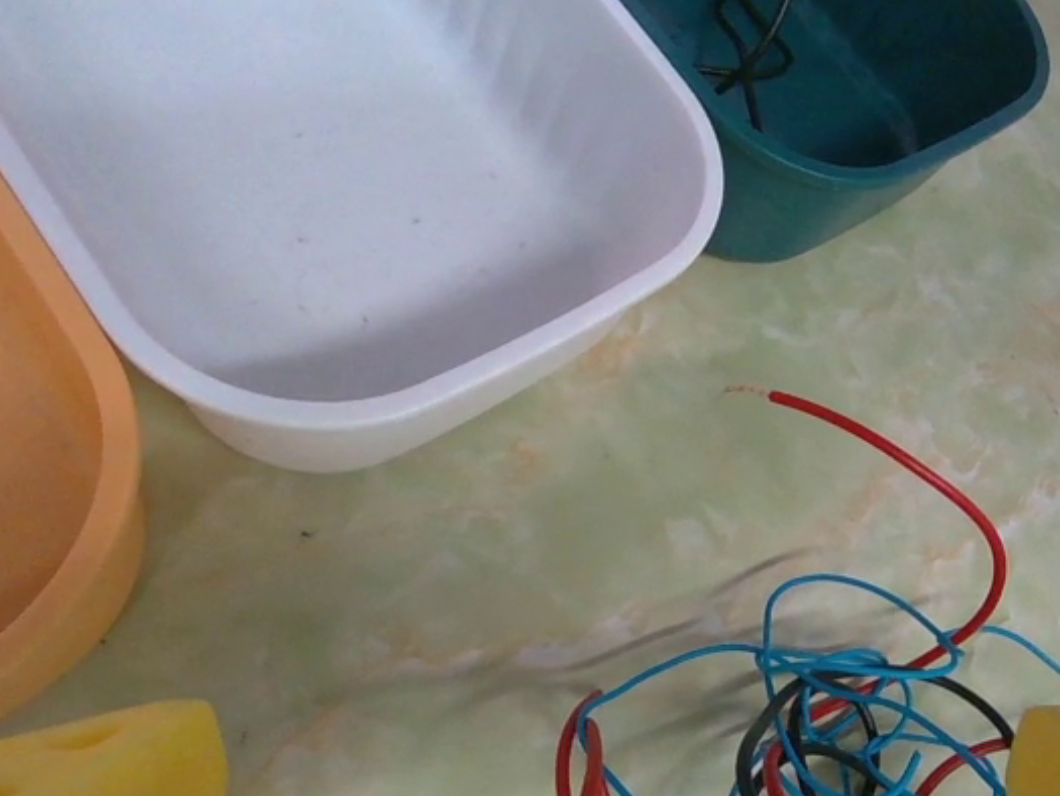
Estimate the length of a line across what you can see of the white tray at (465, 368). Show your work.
True size: about 15.5 cm
Edge pixels: (33, 218), (717, 218)
Size in pixels = 717 - 33 = 684 px
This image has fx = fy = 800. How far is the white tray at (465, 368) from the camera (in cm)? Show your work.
Depth = focal length * true size / size in pixels = 800 * 15.5 / 684 = 18.1 cm
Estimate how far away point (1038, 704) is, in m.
0.266
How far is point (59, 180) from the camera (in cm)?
22.4
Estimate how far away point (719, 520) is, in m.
0.252
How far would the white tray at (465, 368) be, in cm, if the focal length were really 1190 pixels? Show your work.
Depth = focal length * true size / size in pixels = 1190 * 15.5 / 684 = 27.0 cm
